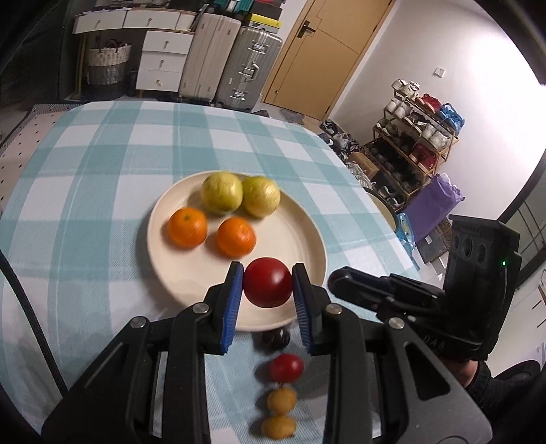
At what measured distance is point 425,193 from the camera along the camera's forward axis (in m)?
1.232

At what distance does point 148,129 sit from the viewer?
311mm

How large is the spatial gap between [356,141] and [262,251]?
2132mm

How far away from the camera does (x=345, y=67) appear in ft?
6.387

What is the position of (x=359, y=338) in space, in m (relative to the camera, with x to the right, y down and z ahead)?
(0.033, 0.045, 0.061)

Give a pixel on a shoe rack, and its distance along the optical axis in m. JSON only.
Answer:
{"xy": [416, 137], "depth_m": 1.353}

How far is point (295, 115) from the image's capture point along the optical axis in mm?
2224

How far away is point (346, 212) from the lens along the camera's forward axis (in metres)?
0.374

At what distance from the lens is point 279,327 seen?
165 millimetres

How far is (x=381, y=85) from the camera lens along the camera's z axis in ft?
5.851

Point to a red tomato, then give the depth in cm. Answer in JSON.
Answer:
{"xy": [268, 287], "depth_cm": 11.6}

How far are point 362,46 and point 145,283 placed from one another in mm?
2881

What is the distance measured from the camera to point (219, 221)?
241mm

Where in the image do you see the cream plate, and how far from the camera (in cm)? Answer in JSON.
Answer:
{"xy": [300, 236], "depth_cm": 27.2}

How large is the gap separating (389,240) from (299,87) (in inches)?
89.68

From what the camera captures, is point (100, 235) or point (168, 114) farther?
point (168, 114)

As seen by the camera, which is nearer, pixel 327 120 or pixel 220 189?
pixel 220 189

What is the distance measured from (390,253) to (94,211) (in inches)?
18.66

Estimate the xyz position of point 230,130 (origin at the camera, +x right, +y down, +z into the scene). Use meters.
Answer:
(-0.079, -0.175, 0.411)

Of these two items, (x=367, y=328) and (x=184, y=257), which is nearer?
(x=367, y=328)
